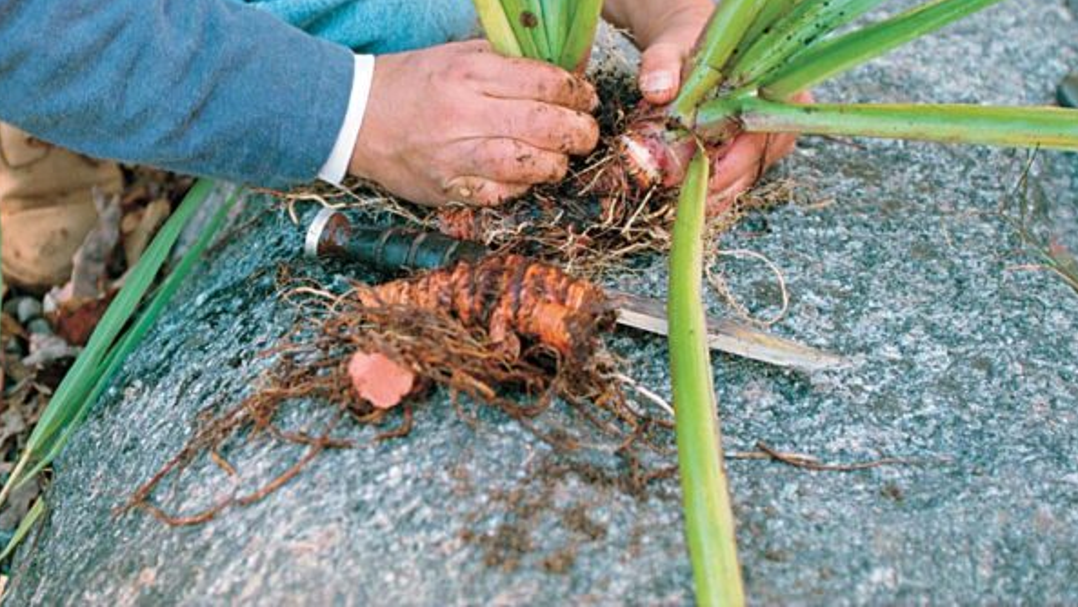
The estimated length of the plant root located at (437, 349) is 22.3 centimeters.
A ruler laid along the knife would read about 26.8 centimeters.
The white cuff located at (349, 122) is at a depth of 87.9 centimeters.
